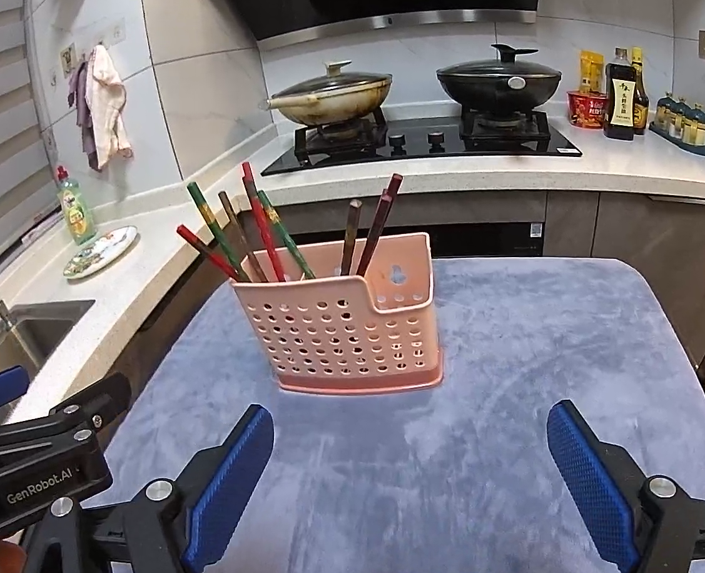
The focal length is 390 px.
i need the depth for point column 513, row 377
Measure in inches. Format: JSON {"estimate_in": 14.3}
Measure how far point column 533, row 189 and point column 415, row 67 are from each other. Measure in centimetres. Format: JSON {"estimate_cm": 67.7}
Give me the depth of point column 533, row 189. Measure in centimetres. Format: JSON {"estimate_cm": 70.2}
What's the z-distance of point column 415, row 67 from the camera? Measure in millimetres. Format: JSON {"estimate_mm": 1106}
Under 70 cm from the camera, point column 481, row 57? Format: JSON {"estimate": false}
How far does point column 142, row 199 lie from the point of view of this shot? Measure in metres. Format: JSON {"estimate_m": 0.891}
